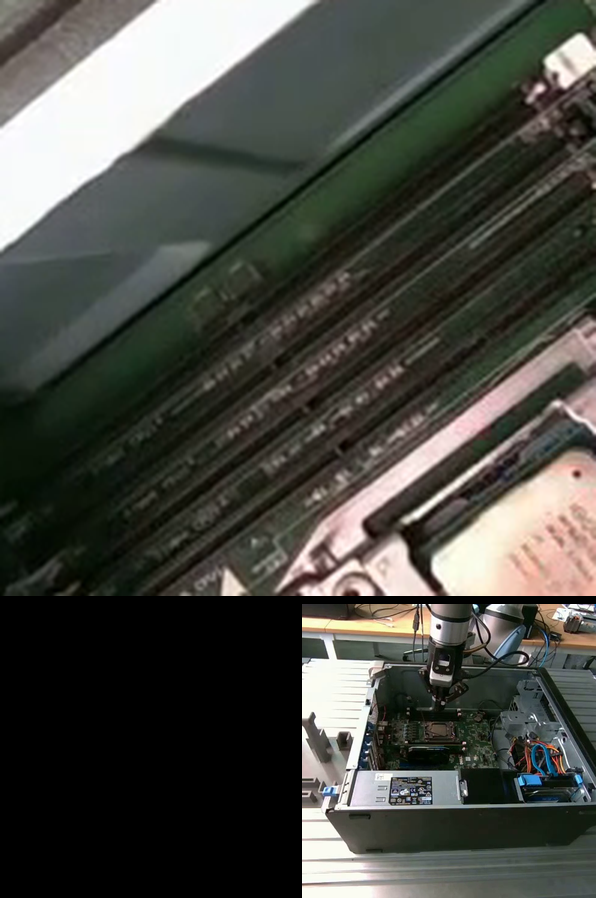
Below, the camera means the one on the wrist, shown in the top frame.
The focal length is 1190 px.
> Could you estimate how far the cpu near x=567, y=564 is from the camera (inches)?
8.6
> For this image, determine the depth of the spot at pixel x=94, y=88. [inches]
3.3
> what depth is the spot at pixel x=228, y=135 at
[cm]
15.9
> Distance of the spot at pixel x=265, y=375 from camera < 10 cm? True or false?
False.
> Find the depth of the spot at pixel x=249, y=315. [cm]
23.3
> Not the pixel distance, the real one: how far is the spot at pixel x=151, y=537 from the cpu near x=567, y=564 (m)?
0.082
